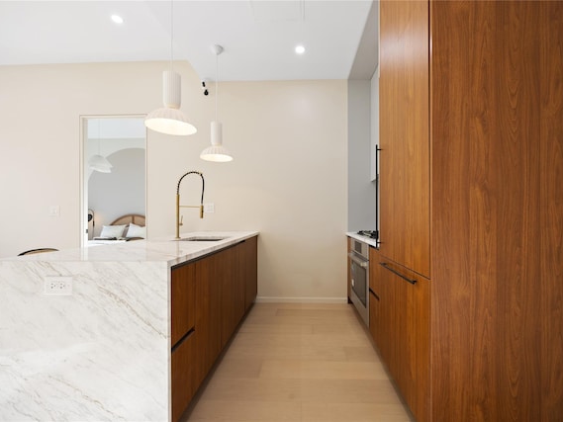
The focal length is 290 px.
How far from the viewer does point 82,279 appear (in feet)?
3.82

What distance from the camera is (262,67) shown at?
3.23 m

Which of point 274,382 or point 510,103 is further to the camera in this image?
point 274,382

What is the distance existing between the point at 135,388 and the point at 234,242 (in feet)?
4.30

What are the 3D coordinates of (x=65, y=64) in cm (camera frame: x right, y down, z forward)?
(-260, -177, 366)

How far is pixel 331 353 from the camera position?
6.93 feet

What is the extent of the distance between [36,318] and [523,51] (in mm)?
2136

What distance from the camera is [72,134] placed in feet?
12.0

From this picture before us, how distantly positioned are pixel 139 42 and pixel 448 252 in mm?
3577

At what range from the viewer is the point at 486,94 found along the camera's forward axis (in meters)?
1.10

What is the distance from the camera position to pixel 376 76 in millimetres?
3093

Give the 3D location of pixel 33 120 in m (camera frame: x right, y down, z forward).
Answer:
(-2.99, -1.10, 3.67)

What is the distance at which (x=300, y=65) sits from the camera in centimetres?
318

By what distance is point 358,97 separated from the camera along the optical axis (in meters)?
3.43

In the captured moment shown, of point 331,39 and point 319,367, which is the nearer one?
point 319,367

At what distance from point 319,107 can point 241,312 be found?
2439 mm

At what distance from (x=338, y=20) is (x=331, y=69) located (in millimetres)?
818

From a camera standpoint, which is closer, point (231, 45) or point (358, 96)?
point (231, 45)

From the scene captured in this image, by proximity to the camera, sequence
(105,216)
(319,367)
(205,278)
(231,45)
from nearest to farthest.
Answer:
(205,278), (319,367), (231,45), (105,216)

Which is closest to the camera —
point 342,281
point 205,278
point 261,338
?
point 205,278

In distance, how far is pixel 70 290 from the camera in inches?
45.7

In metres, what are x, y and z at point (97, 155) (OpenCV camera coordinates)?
(-3.44, -1.04, 5.66)

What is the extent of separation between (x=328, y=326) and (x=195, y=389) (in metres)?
1.49
